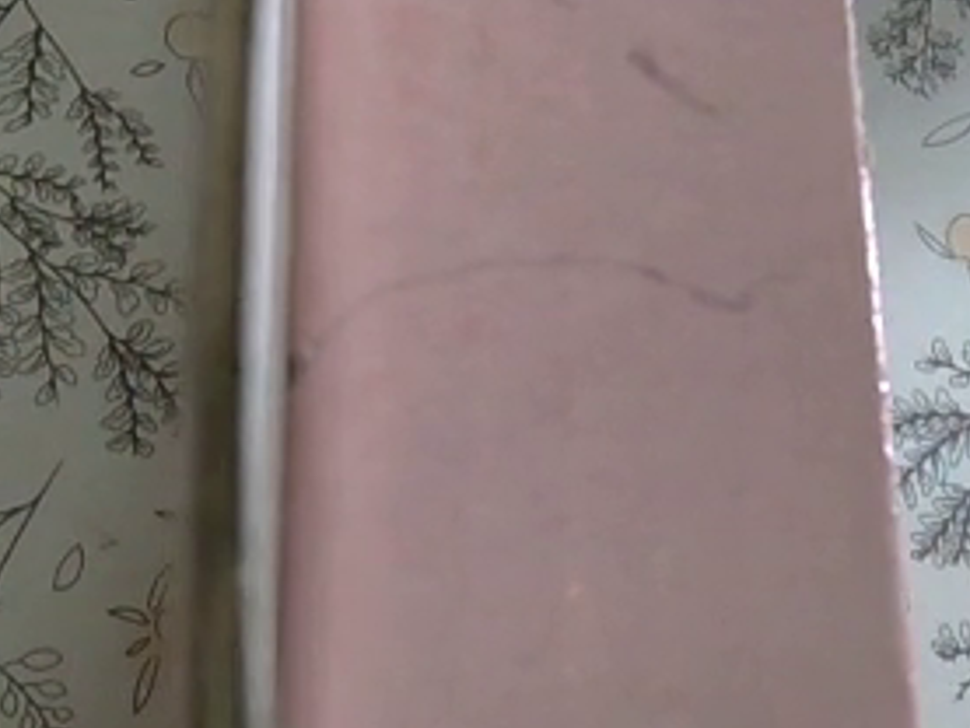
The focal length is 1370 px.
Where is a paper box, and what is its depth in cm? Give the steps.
Position in the image: (569, 460)
Opposite edges: (288, 428), (880, 420)
Span in the image = √((880 − 288)² + (428 − 420)²) = 592 px
Physical span ≈ 2.5 cm
Depth = focal length × physical span ÷ span in the image = 1370 × 2.5 ÷ 592 = 5.8 cm
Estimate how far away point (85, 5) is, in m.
0.211
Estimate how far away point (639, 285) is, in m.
0.060
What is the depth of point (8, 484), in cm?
18.2
